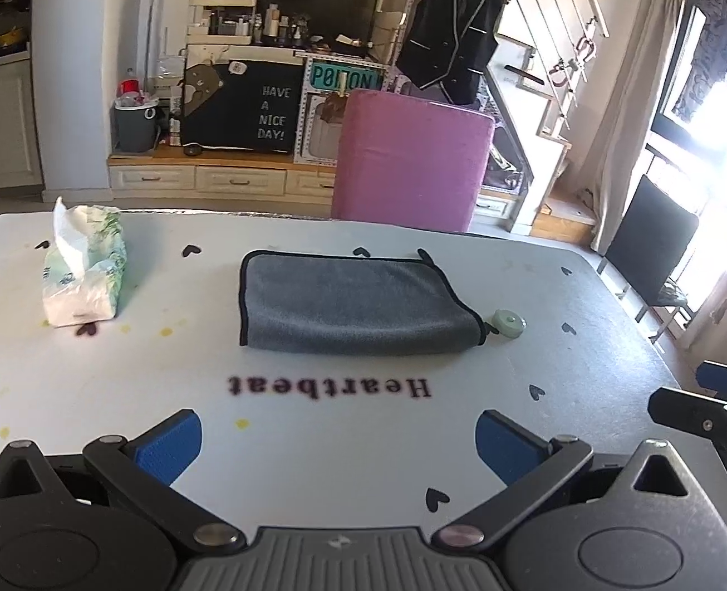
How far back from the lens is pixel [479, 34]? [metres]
I'd say 1.708 metres.
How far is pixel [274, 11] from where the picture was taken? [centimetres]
I'd say 166.3 centimetres.
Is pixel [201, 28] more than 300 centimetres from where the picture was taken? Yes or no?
no
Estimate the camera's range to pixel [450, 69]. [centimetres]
181.3 centimetres or so.
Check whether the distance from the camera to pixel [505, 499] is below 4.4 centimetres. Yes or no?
no
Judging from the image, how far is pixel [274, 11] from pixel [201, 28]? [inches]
That's roughly 14.5 inches.
